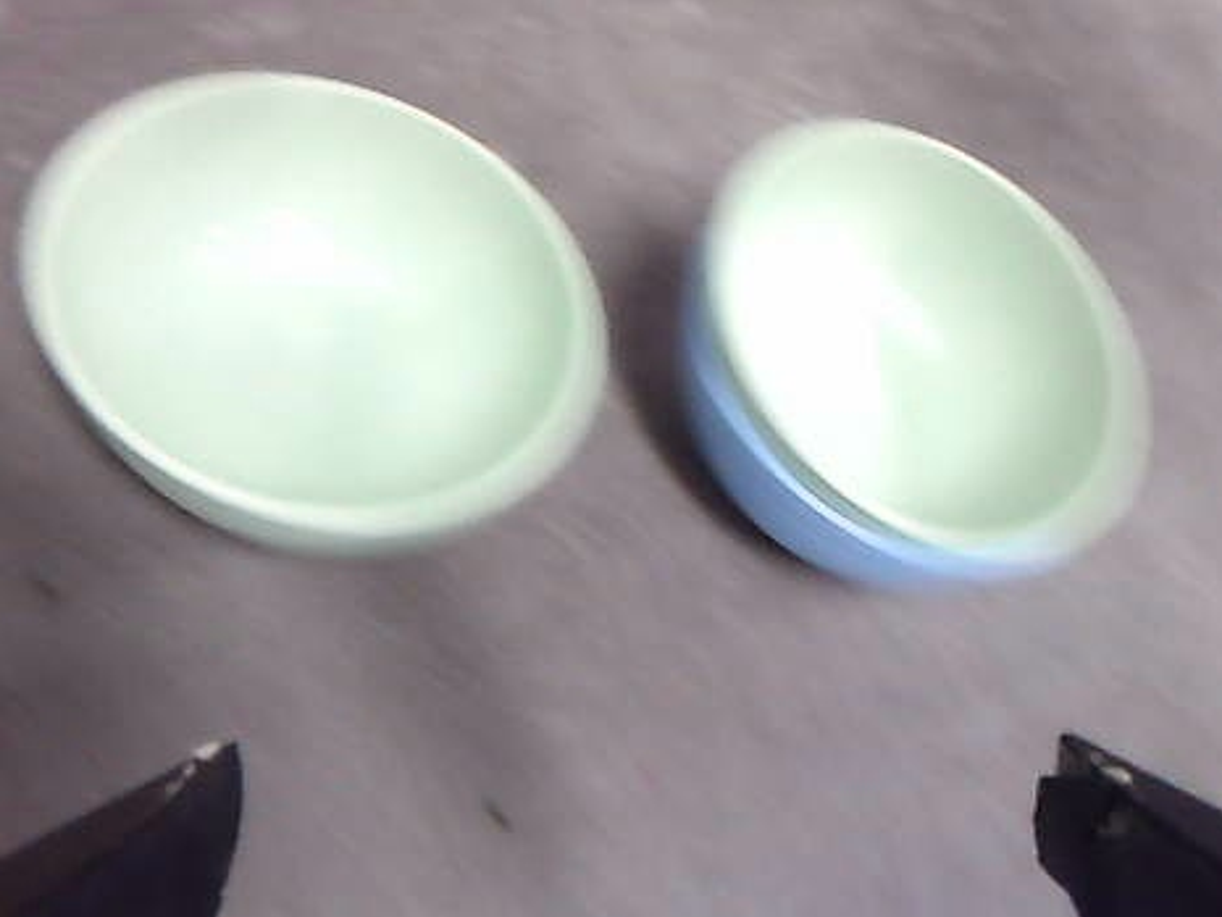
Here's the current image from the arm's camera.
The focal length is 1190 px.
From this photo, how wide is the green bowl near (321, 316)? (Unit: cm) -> Around 14.4 cm, I'd say.
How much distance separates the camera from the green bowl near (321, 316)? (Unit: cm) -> The green bowl near (321, 316) sits about 35.9 cm away.
